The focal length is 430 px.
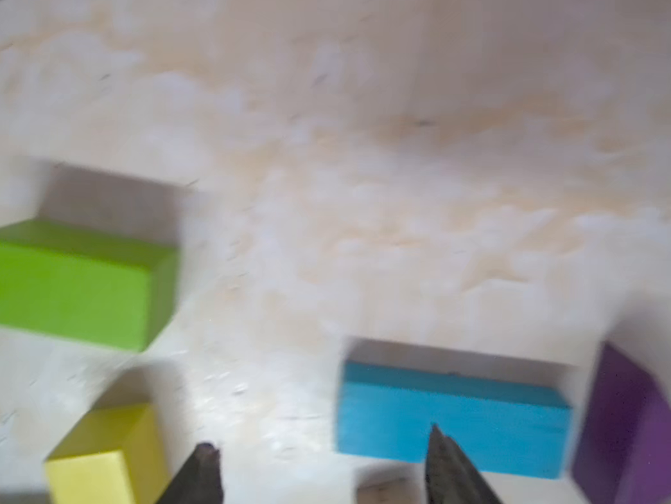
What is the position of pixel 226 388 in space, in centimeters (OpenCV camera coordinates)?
(-4.6, 5.3, 18.5)

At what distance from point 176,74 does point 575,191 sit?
0.159m

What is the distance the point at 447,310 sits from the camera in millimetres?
179

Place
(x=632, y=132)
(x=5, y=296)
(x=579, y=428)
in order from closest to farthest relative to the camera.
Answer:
1. (x=5, y=296)
2. (x=632, y=132)
3. (x=579, y=428)

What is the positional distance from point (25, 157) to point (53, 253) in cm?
5.0

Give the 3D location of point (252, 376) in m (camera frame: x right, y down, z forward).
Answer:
(-0.035, 0.048, 0.184)

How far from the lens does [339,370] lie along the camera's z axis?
0.603 ft

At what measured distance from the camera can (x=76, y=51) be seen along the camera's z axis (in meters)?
0.155

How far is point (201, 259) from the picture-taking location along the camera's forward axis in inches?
6.81

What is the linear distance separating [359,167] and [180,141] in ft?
0.228

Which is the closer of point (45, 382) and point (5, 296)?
point (5, 296)

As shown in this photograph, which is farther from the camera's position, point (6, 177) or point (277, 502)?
point (277, 502)

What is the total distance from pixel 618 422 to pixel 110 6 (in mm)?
238

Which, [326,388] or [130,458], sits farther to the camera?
[326,388]

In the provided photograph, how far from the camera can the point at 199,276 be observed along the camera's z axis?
0.572 ft

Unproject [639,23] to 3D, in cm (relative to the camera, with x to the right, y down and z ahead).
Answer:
(11.1, -7.8, 15.6)

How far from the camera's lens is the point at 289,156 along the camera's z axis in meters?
0.165

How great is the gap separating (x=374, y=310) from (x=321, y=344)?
0.083 ft

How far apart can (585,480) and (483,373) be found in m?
0.054

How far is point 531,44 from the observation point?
157 millimetres

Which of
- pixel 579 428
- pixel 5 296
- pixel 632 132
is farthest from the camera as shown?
pixel 579 428

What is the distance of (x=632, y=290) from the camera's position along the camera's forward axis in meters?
0.178

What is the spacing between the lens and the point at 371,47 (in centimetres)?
15.7
